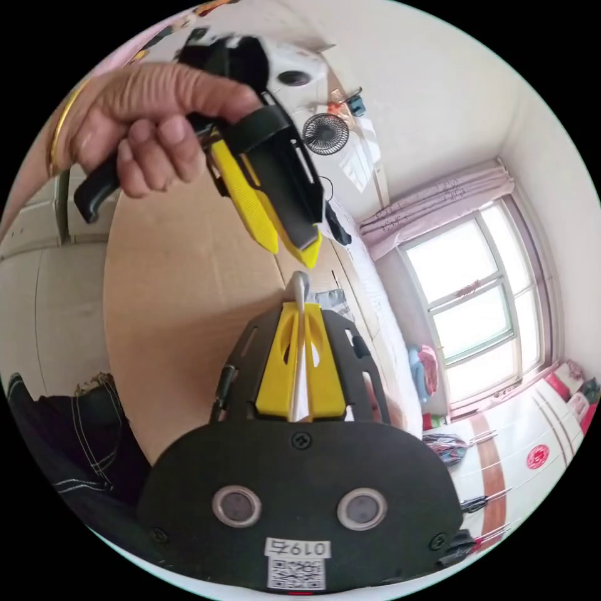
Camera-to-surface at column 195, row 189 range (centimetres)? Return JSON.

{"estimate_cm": 26}

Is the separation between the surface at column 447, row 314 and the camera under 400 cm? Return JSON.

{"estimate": true}

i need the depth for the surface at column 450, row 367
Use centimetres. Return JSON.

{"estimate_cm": 253}

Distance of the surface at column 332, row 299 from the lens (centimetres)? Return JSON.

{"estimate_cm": 56}

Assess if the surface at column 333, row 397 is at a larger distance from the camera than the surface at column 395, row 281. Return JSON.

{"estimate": false}

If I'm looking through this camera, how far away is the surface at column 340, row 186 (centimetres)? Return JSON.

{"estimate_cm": 161}

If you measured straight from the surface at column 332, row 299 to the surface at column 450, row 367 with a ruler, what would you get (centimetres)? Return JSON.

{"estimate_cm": 360}

